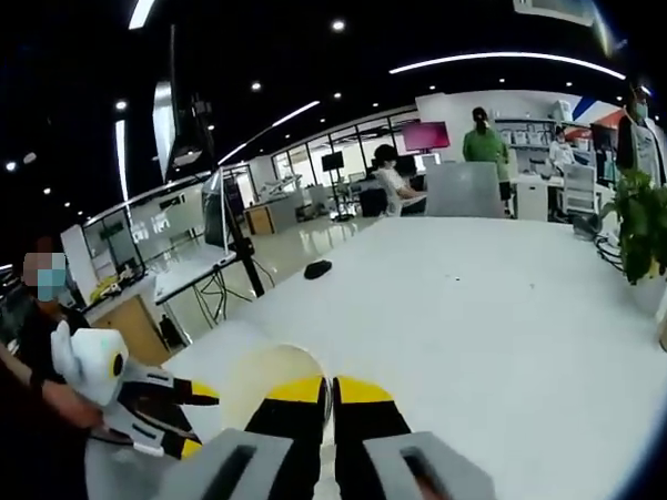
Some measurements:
How far away from the viewer does the point at 249,348 sit?
1. 207 millimetres
2. 456 millimetres
3. 1002 millimetres
Answer: 2
Which one's further back, the point at 371,350 or the point at 282,293?
1. the point at 282,293
2. the point at 371,350
Answer: 1
does the camera sit more than 100 millimetres from the point at 412,396
1. No
2. Yes
Answer: 2
